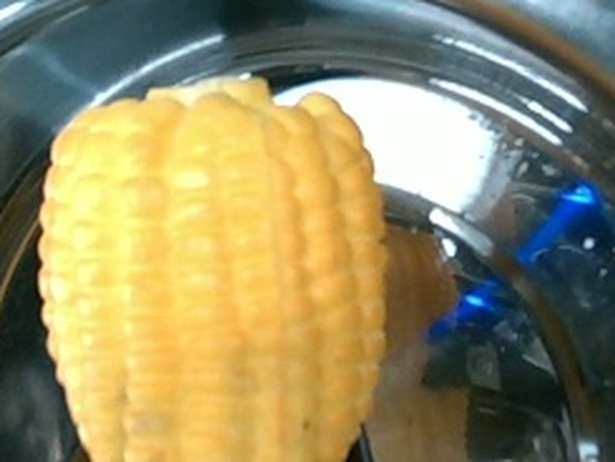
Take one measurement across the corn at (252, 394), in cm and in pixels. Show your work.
True span ≈ 4.1 cm
Edge pixels: (66, 394), (372, 394)
Span in the image = 372 - 66 = 306 px
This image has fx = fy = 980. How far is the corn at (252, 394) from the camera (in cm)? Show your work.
Distance = focal length · true span / span in the image = 980 · 4.1 / 306 = 13.1 cm
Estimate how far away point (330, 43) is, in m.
0.205
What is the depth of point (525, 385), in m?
0.229
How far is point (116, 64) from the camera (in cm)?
20.4
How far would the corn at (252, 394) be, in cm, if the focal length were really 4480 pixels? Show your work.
Distance = focal length · true span / span in the image = 4480 · 4.1 / 306 = 60.0 cm
